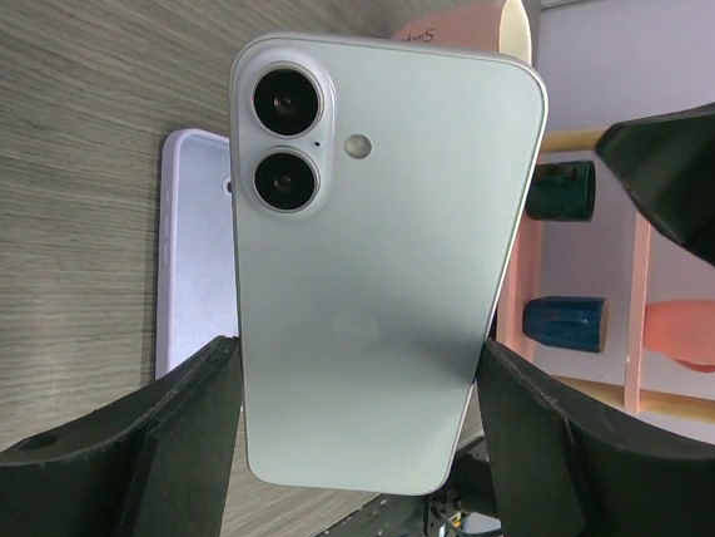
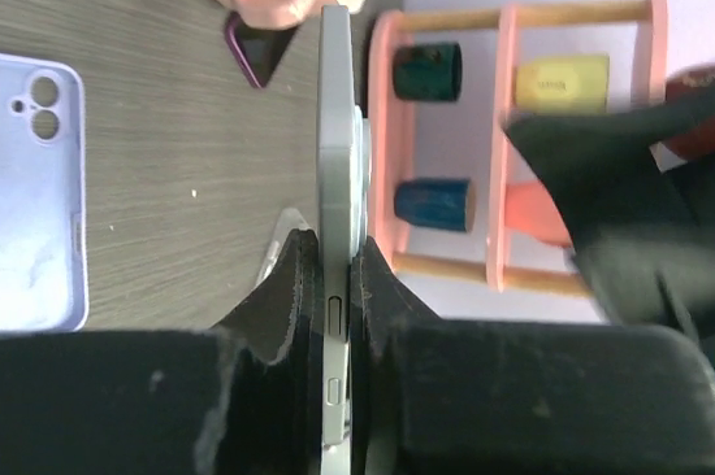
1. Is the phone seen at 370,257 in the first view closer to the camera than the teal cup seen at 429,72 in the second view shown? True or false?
true
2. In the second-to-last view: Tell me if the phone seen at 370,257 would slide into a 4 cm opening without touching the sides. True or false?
false
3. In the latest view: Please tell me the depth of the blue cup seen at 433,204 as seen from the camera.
around 73.2 cm
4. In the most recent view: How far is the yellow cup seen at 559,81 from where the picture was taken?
around 64.5 cm
